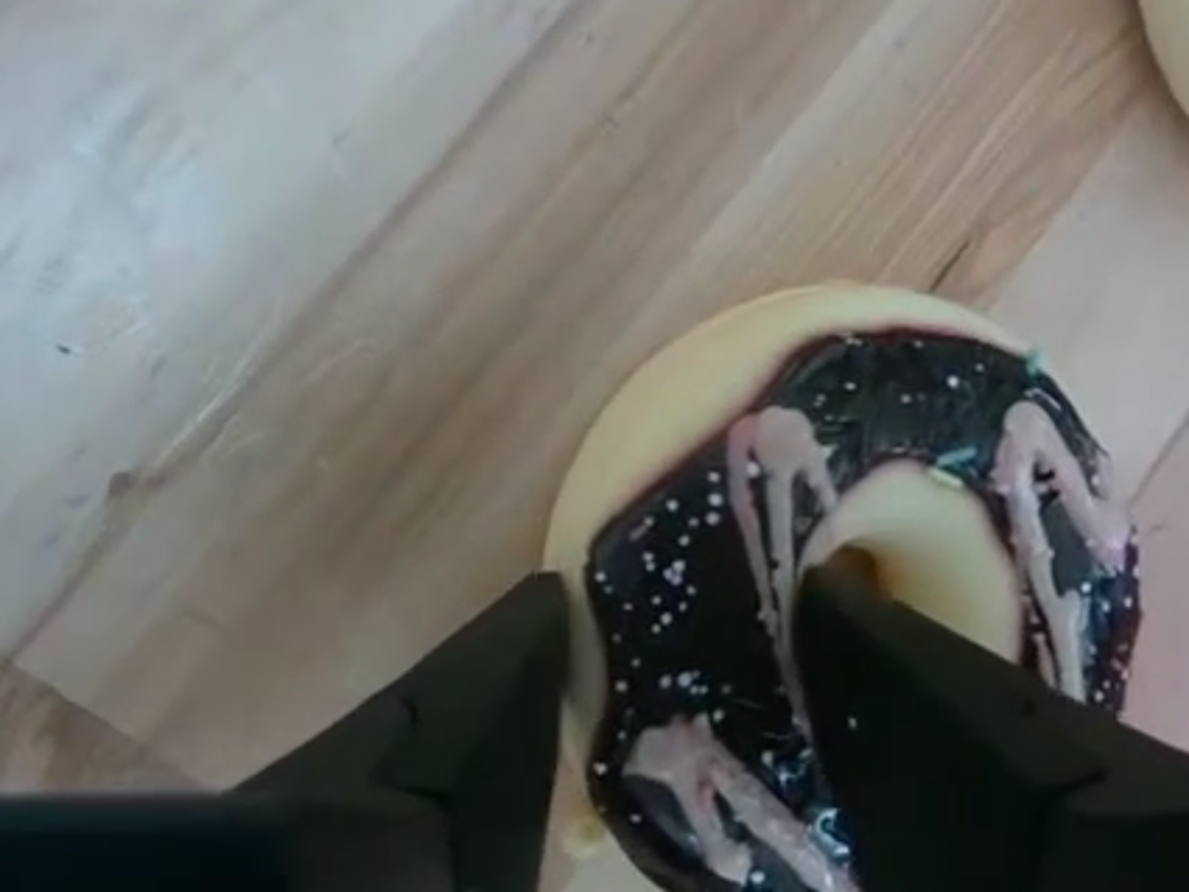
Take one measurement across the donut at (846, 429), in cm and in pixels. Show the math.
Physical size ≈ 7.5 cm
Edges: (591, 798), (1052, 383)
Apparent size = √((1052 - 591)² + (798 - 383)²) = 620 px
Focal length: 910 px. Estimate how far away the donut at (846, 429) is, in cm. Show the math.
Distance from the camera = focal length × physical size / apparent size = 910 × 7.5 / 620 = 11.0 cm
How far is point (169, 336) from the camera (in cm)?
10.8
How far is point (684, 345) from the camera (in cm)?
11.8
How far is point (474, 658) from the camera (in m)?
0.079
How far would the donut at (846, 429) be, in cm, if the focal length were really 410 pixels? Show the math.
Distance from the camera = focal length × physical size / apparent size = 410 × 7.5 / 620 = 5.0 cm
